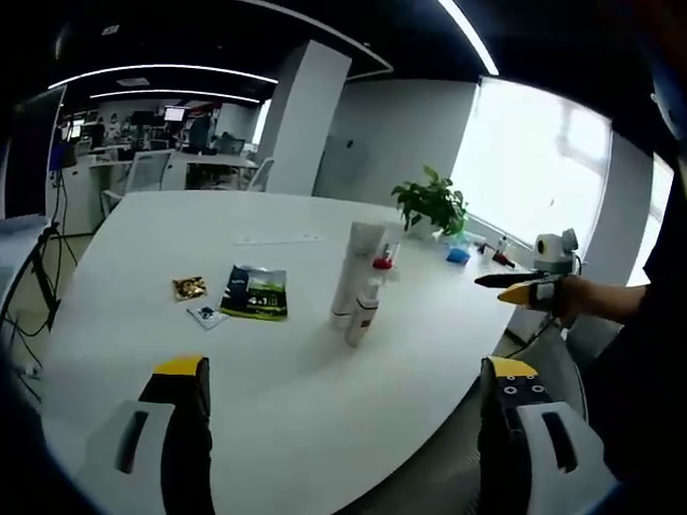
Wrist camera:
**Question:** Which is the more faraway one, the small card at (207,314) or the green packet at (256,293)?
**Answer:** green packet

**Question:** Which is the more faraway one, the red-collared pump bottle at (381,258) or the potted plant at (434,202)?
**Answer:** potted plant

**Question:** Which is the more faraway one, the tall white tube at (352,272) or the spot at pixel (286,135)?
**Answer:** spot at pixel (286,135)

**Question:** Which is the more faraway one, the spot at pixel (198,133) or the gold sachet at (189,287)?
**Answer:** spot at pixel (198,133)

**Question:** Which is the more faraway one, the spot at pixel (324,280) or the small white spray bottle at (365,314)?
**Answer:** spot at pixel (324,280)

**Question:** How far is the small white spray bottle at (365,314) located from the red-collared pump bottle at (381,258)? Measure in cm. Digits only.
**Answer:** 9.5

